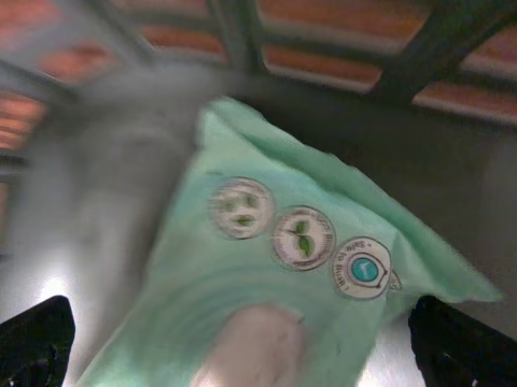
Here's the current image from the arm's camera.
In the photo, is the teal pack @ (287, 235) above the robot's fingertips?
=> Yes.
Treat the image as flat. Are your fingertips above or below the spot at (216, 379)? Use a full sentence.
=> In the image, the fingertips are above the spot at (216, 379).
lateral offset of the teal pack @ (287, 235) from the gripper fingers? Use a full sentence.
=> The lateral move that lines the hand up with the teal pack @ (287, 235) is 0.013 metres right.
